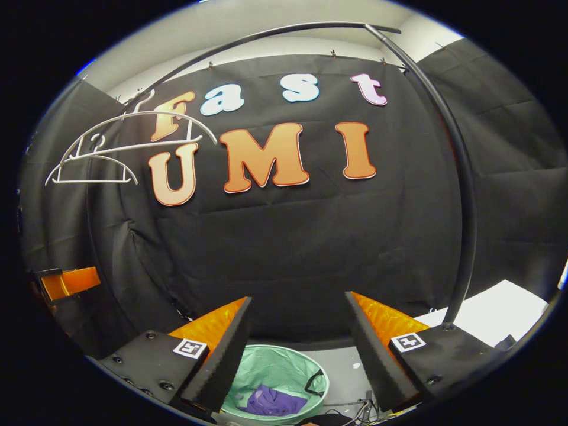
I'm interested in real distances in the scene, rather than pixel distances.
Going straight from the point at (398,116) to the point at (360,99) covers twenty-five centimetres.
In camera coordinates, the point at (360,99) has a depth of eighty-one centimetres.
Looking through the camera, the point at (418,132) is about seventy-nine centimetres away.
